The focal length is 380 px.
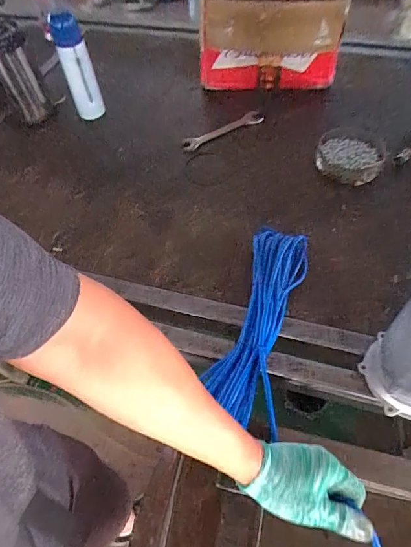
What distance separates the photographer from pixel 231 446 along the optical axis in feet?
1.275

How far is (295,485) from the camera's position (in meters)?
0.399

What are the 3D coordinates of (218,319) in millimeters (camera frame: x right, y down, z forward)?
(22, 80, 649)

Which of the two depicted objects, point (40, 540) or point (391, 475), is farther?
point (391, 475)

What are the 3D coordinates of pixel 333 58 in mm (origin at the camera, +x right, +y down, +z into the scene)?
(319, -536, 935)

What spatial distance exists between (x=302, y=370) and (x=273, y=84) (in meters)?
0.830

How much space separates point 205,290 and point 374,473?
36.6 centimetres

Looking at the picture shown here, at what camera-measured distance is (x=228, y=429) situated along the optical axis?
39.3 cm

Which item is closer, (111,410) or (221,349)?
(111,410)

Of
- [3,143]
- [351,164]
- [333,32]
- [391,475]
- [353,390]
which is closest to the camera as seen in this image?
[391,475]

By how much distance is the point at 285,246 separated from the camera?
66.5 cm

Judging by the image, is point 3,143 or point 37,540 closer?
point 37,540

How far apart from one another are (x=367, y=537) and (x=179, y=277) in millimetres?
452

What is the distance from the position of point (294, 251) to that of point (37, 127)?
79.5 cm

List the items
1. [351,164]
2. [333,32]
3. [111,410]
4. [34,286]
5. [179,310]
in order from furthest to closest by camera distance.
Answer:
[333,32] > [351,164] > [179,310] > [111,410] > [34,286]

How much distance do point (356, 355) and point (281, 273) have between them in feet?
0.581

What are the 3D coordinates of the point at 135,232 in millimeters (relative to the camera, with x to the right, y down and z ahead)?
(-156, -92, 836)

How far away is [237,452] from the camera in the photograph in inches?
15.44

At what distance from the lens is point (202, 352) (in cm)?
61.1

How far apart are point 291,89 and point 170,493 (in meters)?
1.070

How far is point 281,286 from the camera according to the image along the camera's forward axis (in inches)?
25.37

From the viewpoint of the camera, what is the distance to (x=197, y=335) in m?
0.629

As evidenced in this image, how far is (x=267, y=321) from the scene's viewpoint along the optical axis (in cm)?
61.7
